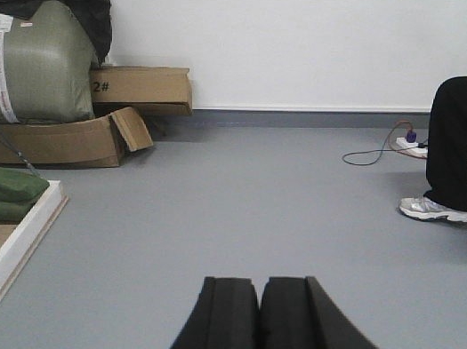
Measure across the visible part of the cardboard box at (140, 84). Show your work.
Real size ≈ 25.4 cm
Opposite edges: (140, 67), (140, 113)
Size in pixels = 113 - 67 = 46 px
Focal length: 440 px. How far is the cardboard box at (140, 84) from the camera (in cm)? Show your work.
Depth = focal length * real size / size in pixels = 440 * 25.4 / 46 = 243.0 cm
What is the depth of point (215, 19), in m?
2.382
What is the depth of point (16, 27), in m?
2.006
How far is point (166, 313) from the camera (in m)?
1.351
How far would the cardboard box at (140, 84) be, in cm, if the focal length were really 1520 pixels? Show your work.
Depth = focal length * real size / size in pixels = 1520 * 25.4 / 46 = 839.3 cm
